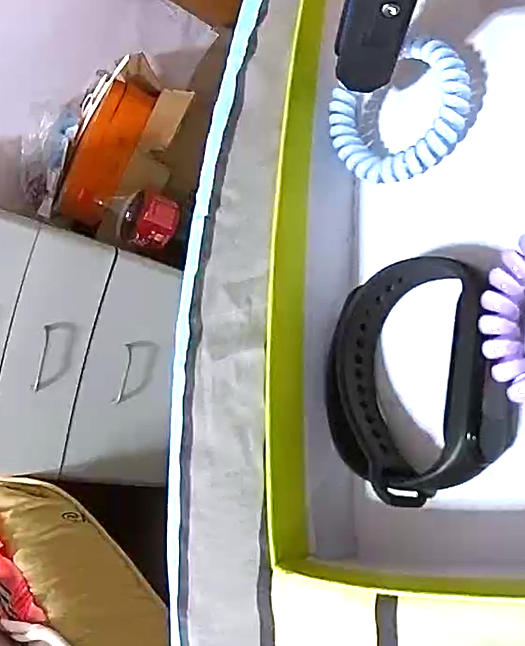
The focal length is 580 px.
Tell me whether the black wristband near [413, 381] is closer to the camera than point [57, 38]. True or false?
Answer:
True
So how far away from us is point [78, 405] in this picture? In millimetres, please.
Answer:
907 mm
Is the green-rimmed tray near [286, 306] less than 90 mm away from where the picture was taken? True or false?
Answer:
False
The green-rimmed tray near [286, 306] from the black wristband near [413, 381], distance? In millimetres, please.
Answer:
43 mm
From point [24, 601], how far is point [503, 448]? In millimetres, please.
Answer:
726 mm
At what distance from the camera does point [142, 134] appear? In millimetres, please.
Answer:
1107 mm
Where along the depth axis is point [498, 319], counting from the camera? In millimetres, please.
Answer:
122 mm
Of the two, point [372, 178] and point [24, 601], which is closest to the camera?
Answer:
Point [372, 178]
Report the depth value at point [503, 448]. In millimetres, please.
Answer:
131 mm
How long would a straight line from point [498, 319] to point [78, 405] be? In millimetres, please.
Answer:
872 mm
